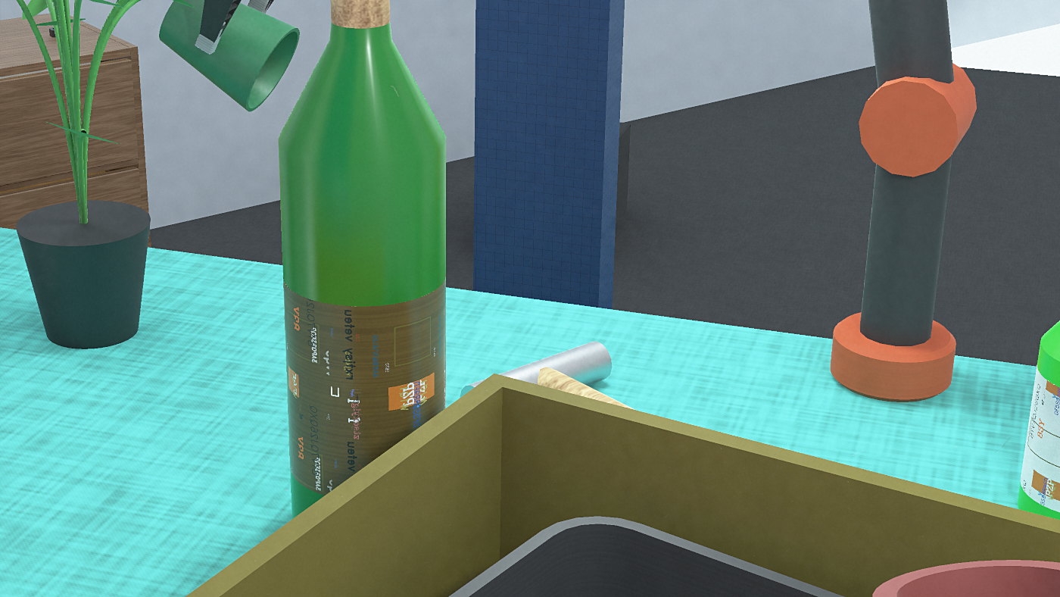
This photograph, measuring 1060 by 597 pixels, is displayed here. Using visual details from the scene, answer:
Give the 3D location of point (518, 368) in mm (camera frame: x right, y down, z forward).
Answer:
(-8, 46, 1162)

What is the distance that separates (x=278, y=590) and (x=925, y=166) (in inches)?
21.49

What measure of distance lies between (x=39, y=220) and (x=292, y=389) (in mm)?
359

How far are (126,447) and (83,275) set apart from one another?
15.7cm

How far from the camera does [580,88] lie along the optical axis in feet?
8.91

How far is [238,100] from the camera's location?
132.0 cm

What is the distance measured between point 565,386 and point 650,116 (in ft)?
12.08

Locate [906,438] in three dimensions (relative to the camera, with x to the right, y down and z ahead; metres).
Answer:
(0.241, 0.089, 1.139)

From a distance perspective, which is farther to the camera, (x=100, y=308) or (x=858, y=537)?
(x=100, y=308)

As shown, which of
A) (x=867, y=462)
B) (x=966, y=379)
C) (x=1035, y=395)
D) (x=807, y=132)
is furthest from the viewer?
(x=807, y=132)

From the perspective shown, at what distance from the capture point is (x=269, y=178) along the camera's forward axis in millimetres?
4068

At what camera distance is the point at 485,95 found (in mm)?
2764

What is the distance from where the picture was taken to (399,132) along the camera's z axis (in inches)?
35.55

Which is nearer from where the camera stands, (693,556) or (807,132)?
(693,556)

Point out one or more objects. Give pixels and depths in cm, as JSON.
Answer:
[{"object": "cup", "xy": [234, 50], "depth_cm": 130.1}]

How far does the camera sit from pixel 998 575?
742 millimetres

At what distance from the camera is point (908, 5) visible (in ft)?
3.62

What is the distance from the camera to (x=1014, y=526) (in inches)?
31.65
